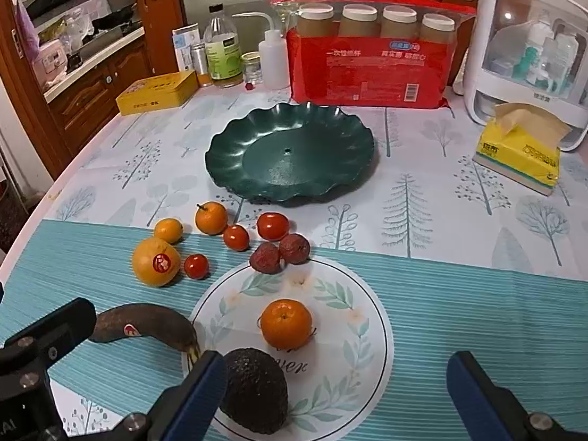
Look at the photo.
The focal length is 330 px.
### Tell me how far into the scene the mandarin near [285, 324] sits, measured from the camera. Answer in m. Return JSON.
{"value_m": 0.269}

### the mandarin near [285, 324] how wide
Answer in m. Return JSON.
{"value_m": 0.048}

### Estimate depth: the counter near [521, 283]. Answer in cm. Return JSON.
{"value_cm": 33.1}

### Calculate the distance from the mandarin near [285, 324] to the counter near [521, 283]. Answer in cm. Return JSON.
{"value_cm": 26.5}

